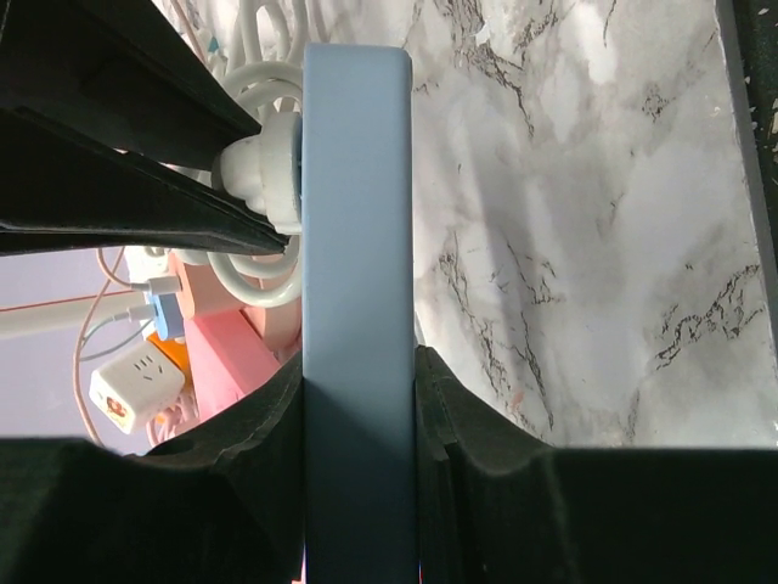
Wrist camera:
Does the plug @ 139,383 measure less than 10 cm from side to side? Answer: yes
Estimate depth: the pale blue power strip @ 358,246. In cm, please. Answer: It's roughly 11.3 cm from the lens.
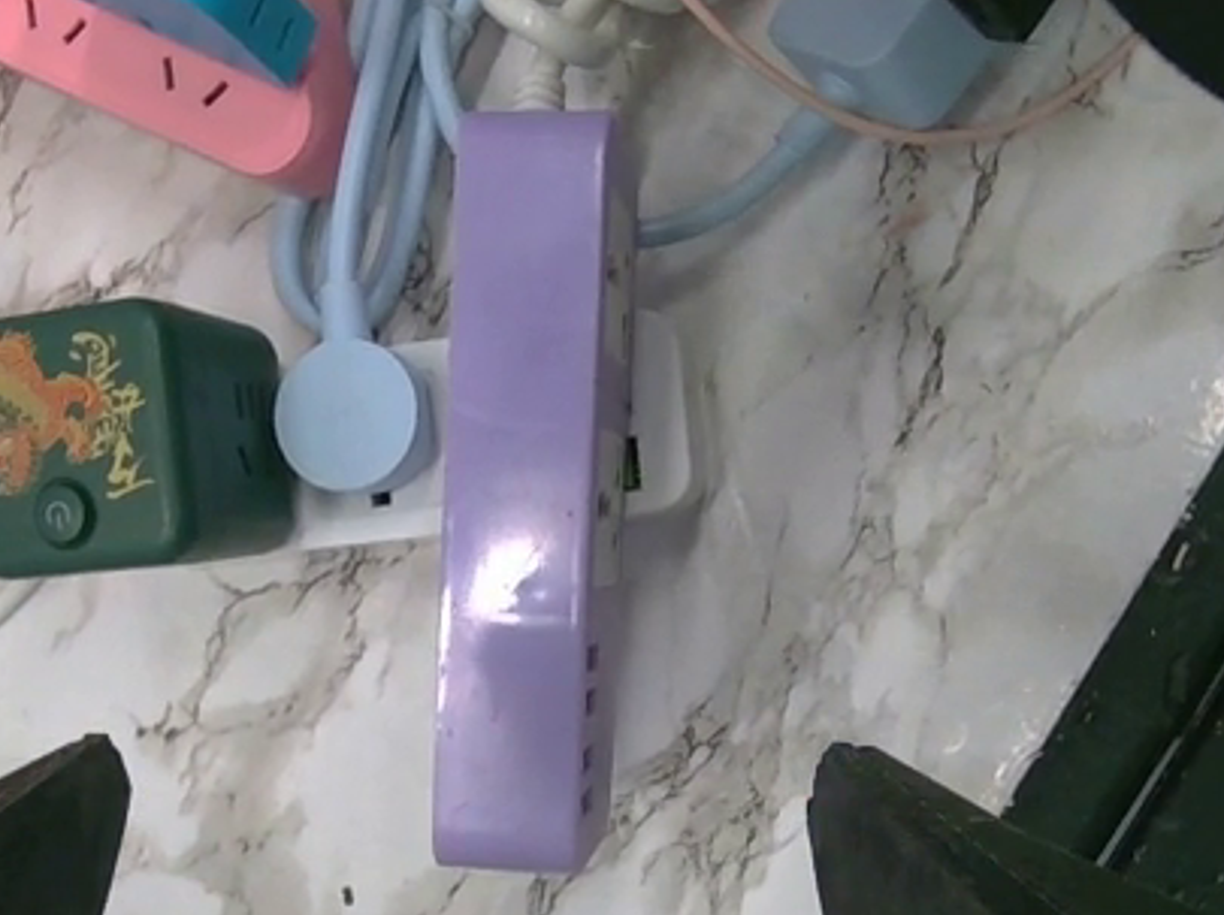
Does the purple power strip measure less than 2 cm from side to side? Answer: no
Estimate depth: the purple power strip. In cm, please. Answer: It's roughly 23.5 cm from the lens.
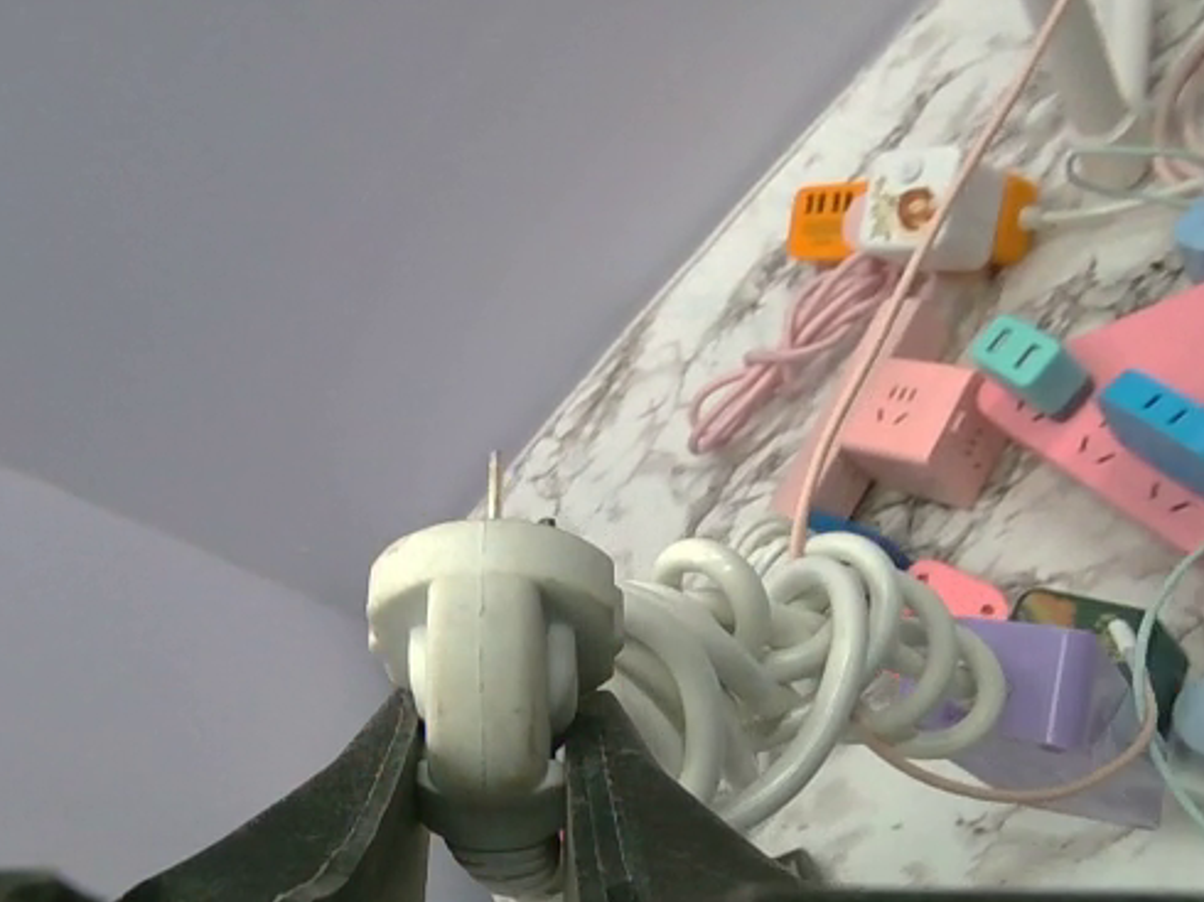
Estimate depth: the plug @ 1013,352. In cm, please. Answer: It's roughly 44.9 cm from the lens.
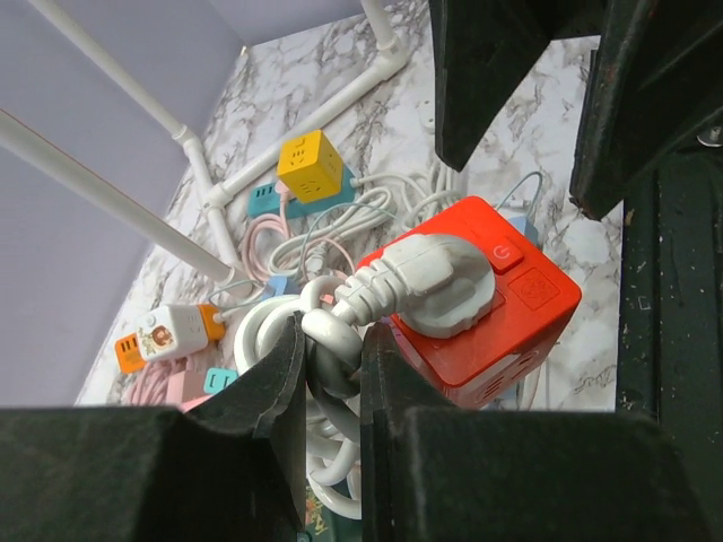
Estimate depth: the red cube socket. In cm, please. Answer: It's roughly 14.0 cm from the lens.
